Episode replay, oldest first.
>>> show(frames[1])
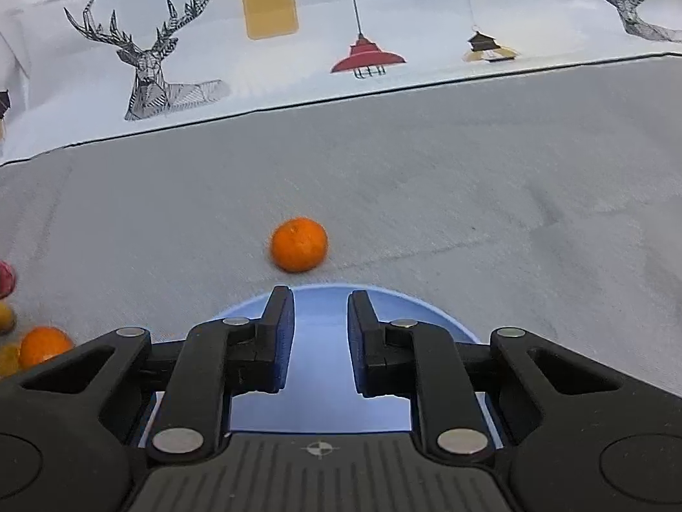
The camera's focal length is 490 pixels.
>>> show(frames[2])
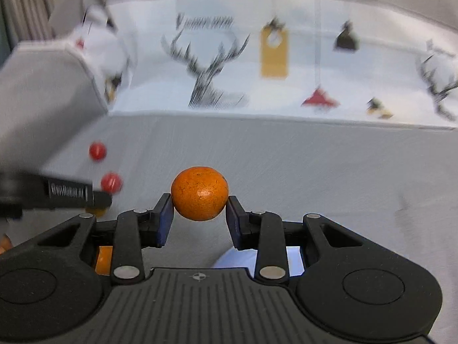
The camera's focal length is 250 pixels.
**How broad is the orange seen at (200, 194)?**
3.3 cm

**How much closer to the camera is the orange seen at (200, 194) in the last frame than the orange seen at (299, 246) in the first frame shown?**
18.2 cm

